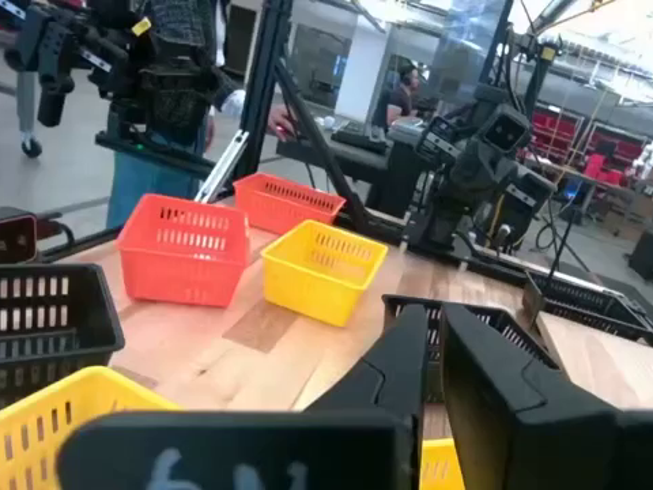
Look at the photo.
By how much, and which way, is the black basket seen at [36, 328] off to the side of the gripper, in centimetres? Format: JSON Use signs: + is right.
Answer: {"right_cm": -28.9}
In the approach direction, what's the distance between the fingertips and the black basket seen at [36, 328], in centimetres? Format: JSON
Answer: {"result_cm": 19.6}
